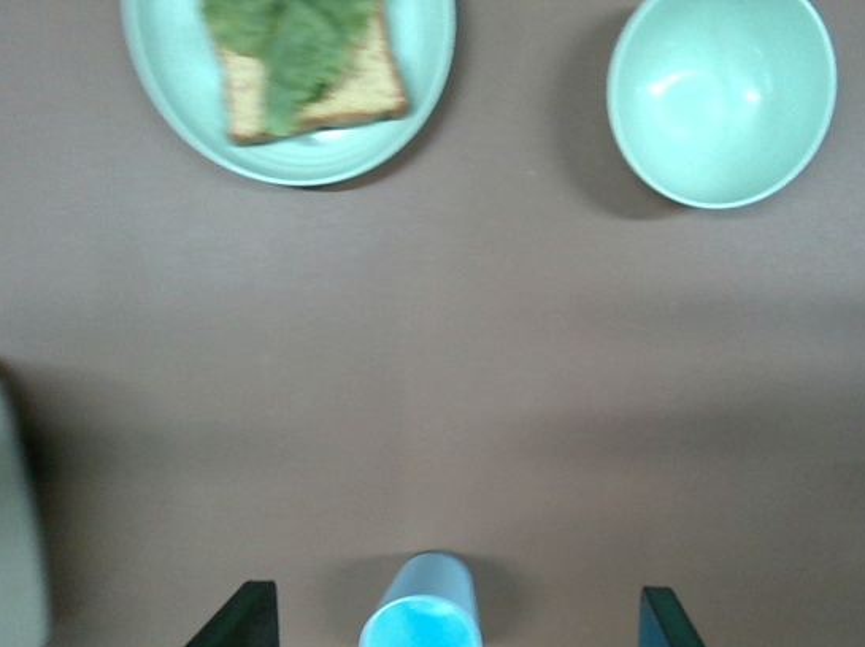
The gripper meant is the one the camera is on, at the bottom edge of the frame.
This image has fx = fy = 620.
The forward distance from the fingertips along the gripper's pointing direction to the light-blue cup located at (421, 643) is 27 centimetres.
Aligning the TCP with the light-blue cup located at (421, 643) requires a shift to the left.
